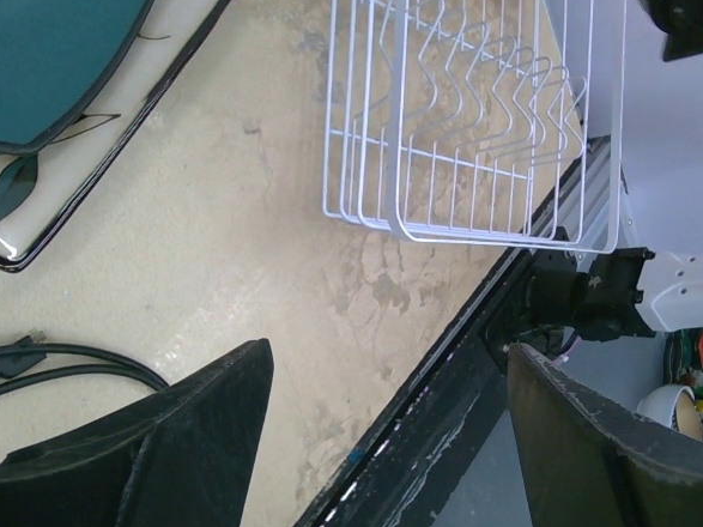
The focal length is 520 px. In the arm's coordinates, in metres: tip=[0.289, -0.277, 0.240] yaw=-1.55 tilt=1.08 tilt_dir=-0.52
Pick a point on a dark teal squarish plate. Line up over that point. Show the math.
Dark teal squarish plate: at (13, 40)
Going straight down, the gripper lands at: (137, 306)
Error right in the image ≈ -0.069 m
Error up in the image ≈ 0.121 m
Image right, in the arm's axes = (cos(yaw), sin(yaw)) = (cos(-1.55), sin(-1.55)) = (0.021, -1.000)
Image up, in the arm's axes = (-sin(yaw), cos(yaw)) = (1.000, 0.021)
Move = error right · image right + error up · image up = -0.069 · (0.021, -1.000) + 0.121 · (1.000, 0.021) = (0.120, 0.072) m
Goal = tip + move = (0.289, -0.277) + (0.120, 0.072) = (0.409, -0.205) m
Length of the move = √(0.120² + 0.072²) = 0.140 m
Lined up to begin with (within 0.02 m)? 0.140 ≥ 0.02, so no
